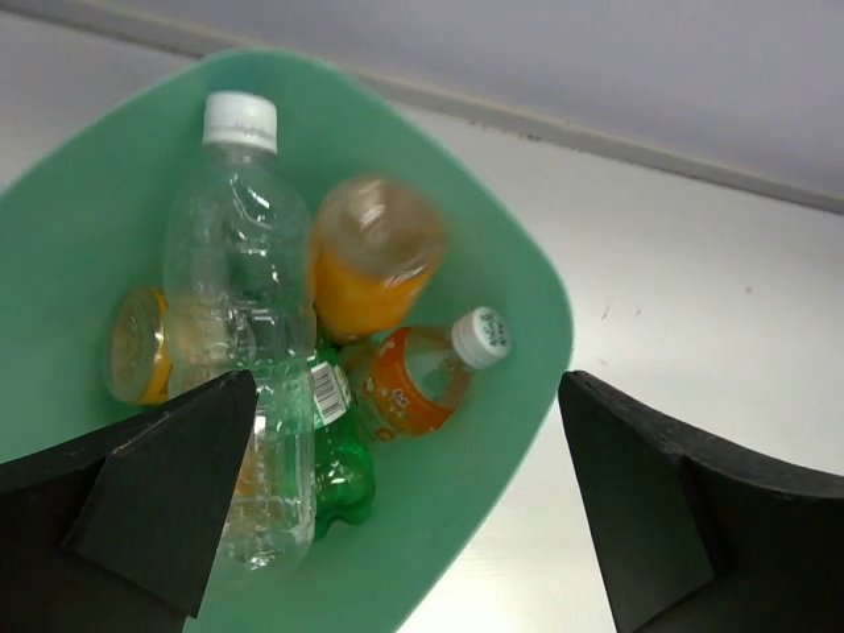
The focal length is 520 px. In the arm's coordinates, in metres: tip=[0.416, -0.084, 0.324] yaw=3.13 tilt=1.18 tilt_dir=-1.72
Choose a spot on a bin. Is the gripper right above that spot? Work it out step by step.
Bin: pixel (528, 330)
Going straight down, the gripper lands at: (335, 420)
Gap right in the image ~ 0.082 m
Gap up in the image ~ 0.039 m
Image right, in the arm's axes = (cos(yaw), sin(yaw)) = (cos(3.13), sin(3.13)) = (-1.000, 0.012)
Image up, in the arm's axes = (-sin(yaw), cos(yaw)) = (-0.012, -1.000)
Move = gap right * image right + gap up * image up = 0.082 * (-1.000, 0.012) + 0.039 * (-0.012, -1.000) = (-0.082, -0.038) m
Goal = tip + move = (0.416, -0.084) + (-0.082, -0.038) = (0.334, -0.122) m
Length of the move = sqrt((-0.082)**2 + (-0.038)**2) = 0.090 m
Lined up (within 0.02 m)? 0.090 >= 0.02, so no
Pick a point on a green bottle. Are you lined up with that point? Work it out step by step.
Green bottle: pixel (340, 468)
Going straight down, the gripper lands at: (335, 420)
Gap right in the image ~ 0.005 m
Gap up in the image ~ -0.025 m
Image right, in the arm's axes = (cos(yaw), sin(yaw)) = (cos(3.13), sin(3.13)) = (-1.000, 0.012)
Image up, in the arm's axes = (-sin(yaw), cos(yaw)) = (-0.012, -1.000)
Move = gap right * image right + gap up * image up = 0.005 * (-1.000, 0.012) + (-0.025) * (-0.012, -1.000) = (-0.005, 0.025) m
Goal = tip + move = (0.416, -0.084) + (-0.005, 0.025) = (0.411, -0.059) m
Length of the move = sqrt((-0.005)**2 + 0.025**2) = 0.025 m
Lined up (within 0.02 m)? 0.025 >= 0.02, so no
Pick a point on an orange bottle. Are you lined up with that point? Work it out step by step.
Orange bottle: pixel (369, 257)
Going straight down, the gripper lands at: (335, 420)
Gap right in the image ~ 0.007 m
Gap up in the image ~ 0.075 m
Image right, in the arm's axes = (cos(yaw), sin(yaw)) = (cos(3.13), sin(3.13)) = (-1.000, 0.012)
Image up, in the arm's axes = (-sin(yaw), cos(yaw)) = (-0.012, -1.000)
Move = gap right * image right + gap up * image up = 0.007 * (-1.000, 0.012) + 0.075 * (-0.012, -1.000) = (-0.008, -0.075) m
Goal = tip + move = (0.416, -0.084) + (-0.008, -0.075) = (0.408, -0.159) m
Length of the move = sqrt((-0.008)**2 + (-0.075)**2) = 0.075 m
Lined up (within 0.02 m)? 0.075 >= 0.02, so no
